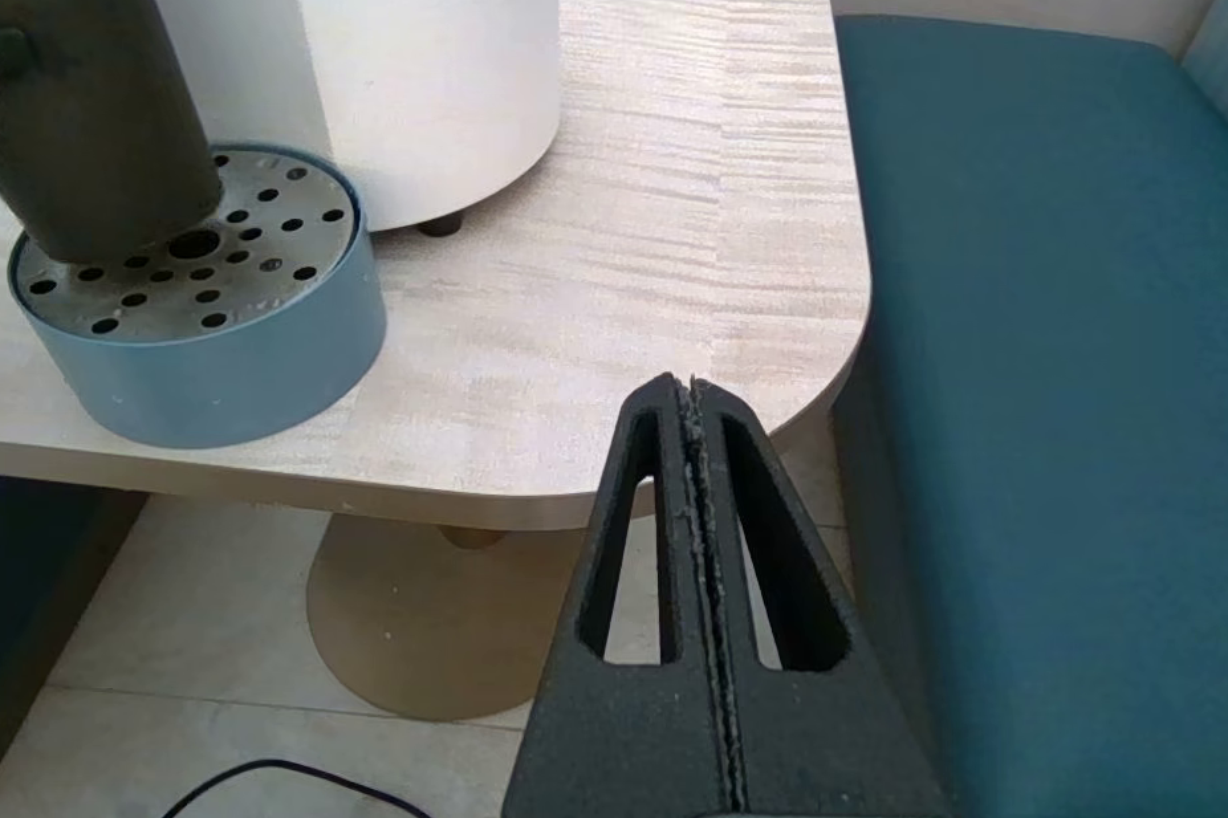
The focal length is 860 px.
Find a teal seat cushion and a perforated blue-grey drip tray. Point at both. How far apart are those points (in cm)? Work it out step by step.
Teal seat cushion: at (1146, 390), depth ≈ 76.7 cm
Perforated blue-grey drip tray: at (214, 337), depth ≈ 27.0 cm
Gap across the image ≈ 61.5 cm
Depth gap = 76.7 - 27.0 = 49.7 cm
Distance = sqrt(gap across the image^2 + depth gap^2) = sqrt(61.5^2 + 49.7^2) = 79.1 cm
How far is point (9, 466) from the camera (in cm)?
30.7
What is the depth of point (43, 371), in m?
0.32
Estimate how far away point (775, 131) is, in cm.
45.2
